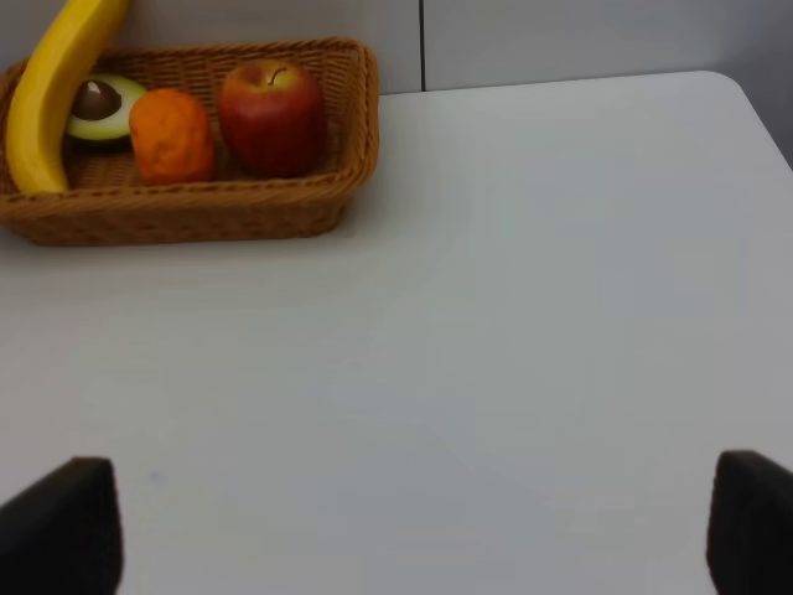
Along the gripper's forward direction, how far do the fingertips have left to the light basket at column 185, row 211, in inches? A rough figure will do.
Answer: 15 in
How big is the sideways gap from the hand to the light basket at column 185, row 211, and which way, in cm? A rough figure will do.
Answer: left: 14 cm
